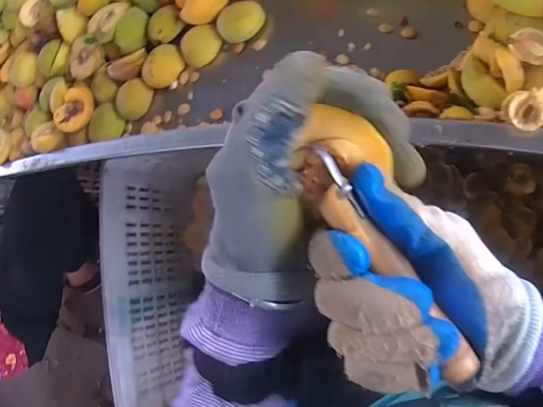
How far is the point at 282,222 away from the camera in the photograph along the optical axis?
0.699ft

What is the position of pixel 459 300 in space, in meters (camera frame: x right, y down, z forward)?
(0.087, 0.044, 0.182)

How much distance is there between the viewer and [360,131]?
0.681 feet

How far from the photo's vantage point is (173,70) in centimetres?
50.9

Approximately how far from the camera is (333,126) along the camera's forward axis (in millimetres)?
210

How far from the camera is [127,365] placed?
0.721m

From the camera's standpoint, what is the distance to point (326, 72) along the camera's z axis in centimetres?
19.9

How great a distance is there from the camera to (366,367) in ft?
0.619

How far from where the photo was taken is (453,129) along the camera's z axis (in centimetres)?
30.2

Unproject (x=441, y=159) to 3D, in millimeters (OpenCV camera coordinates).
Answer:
(208, -61, 507)

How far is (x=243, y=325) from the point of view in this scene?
239mm
